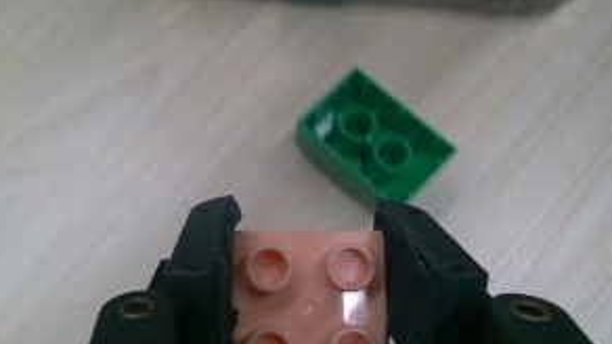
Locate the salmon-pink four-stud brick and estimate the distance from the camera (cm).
(311,313), 9 cm
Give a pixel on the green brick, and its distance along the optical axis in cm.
(376,137), 17 cm
